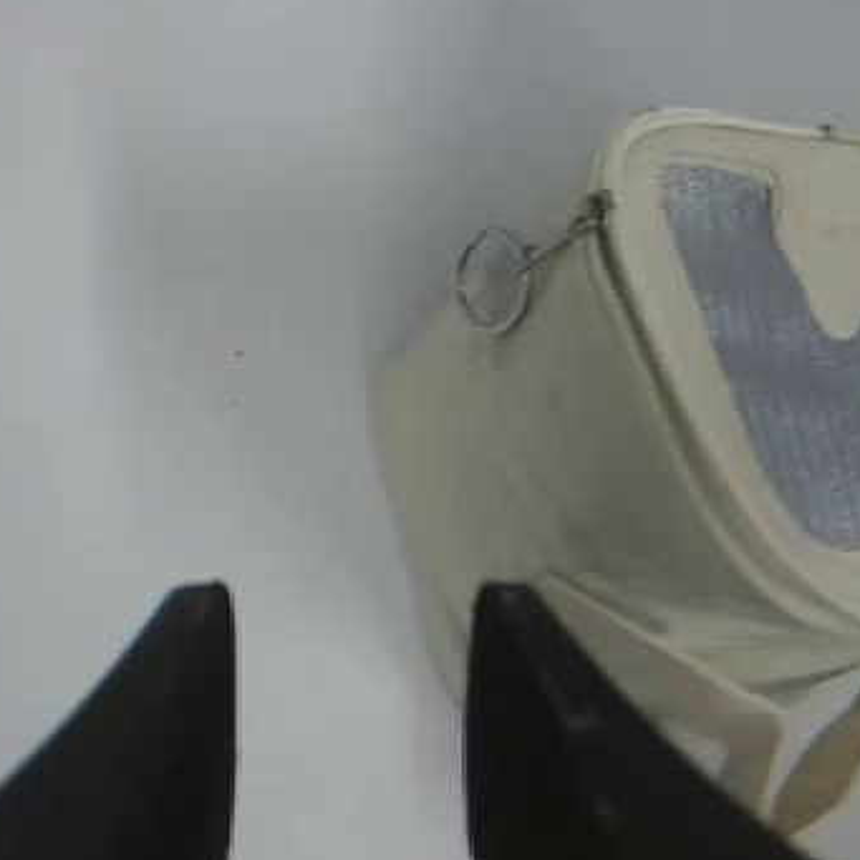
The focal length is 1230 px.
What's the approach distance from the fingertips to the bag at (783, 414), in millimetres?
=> ~179 millimetres.
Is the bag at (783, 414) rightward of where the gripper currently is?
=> Yes.
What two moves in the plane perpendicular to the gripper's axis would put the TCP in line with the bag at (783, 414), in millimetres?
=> Right 107 millimetres and down 53 millimetres.
